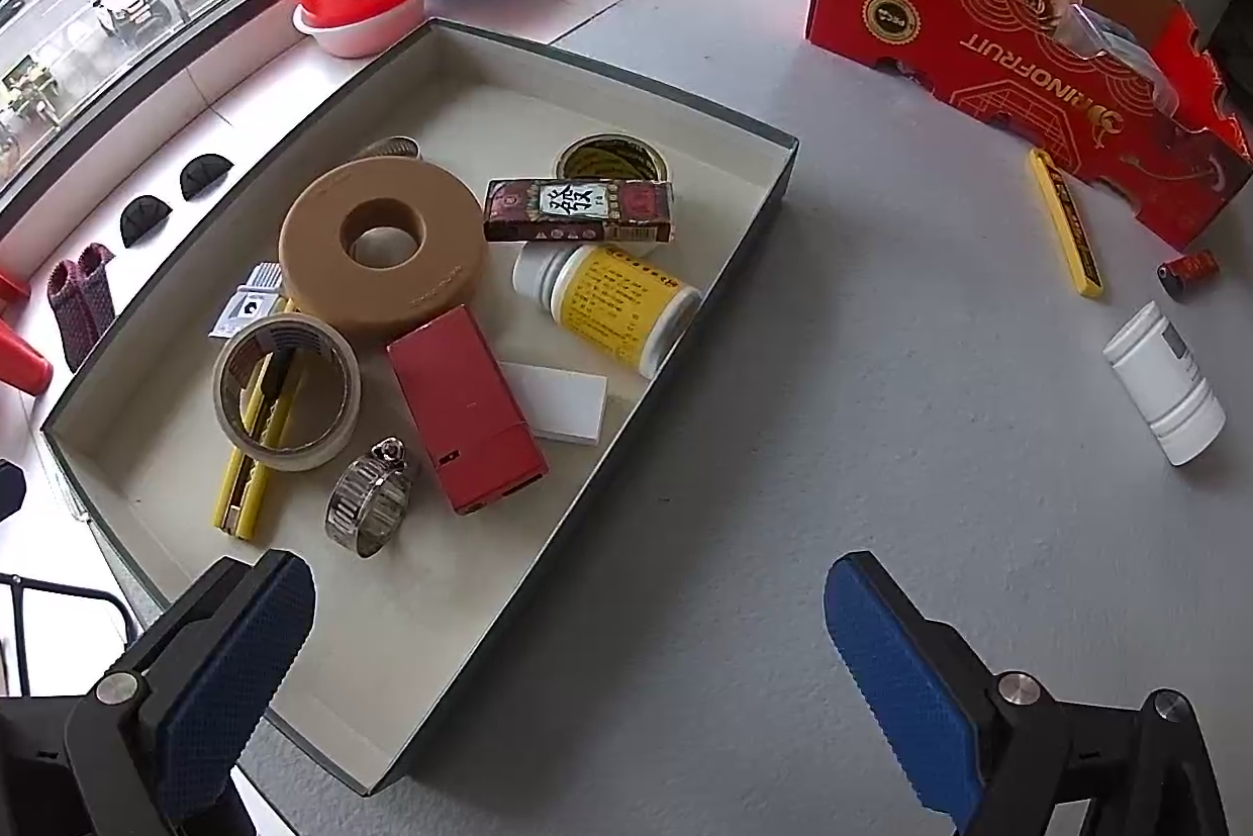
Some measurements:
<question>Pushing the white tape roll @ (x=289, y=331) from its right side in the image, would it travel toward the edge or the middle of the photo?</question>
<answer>the edge</answer>
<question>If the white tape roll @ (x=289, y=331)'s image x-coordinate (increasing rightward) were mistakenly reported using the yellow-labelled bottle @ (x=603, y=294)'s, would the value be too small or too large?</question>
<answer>too large</answer>
